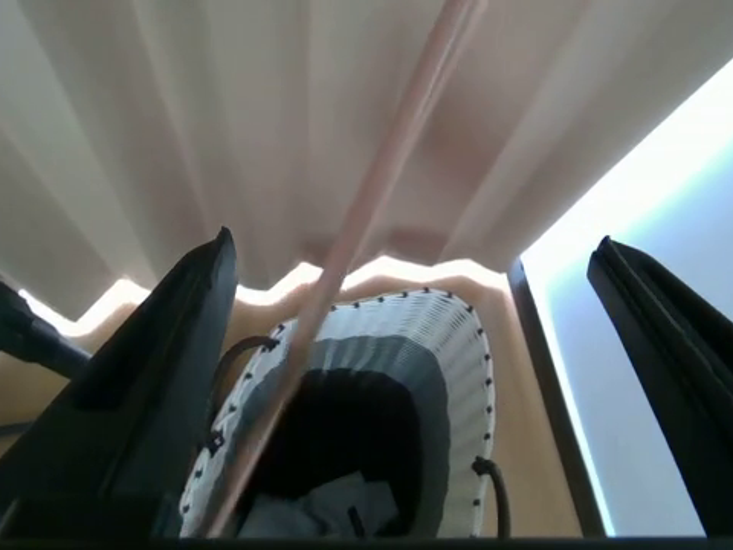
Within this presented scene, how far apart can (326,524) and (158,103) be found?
0.744 metres

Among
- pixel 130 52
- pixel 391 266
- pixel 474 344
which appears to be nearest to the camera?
pixel 130 52

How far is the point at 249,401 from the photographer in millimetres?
608

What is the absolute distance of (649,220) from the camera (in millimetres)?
758

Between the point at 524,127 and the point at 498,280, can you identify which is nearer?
the point at 524,127

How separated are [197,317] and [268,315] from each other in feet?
2.859

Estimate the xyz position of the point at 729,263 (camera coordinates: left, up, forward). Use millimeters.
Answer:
(-480, 15, 637)

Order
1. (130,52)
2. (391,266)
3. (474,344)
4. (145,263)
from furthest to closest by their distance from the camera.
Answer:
(391,266) → (145,263) → (474,344) → (130,52)

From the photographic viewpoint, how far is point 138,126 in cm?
57.9

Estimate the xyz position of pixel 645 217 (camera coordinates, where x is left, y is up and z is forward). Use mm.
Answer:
(-440, 90, 767)

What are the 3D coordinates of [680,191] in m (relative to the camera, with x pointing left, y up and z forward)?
(-0.449, 0.119, 0.692)

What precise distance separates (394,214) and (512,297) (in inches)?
15.15

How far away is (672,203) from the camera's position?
2.320 feet

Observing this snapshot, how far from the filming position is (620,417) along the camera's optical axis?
2.874 ft

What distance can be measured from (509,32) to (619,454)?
0.750 meters

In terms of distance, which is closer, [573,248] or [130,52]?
[130,52]

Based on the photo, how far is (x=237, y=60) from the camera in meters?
0.533

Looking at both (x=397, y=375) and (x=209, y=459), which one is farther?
(x=397, y=375)

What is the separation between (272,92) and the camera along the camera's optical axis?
590 millimetres

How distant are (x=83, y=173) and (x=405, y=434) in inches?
26.97

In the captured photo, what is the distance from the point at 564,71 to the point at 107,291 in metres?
0.857

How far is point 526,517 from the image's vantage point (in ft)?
3.212

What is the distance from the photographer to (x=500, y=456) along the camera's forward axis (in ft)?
3.382
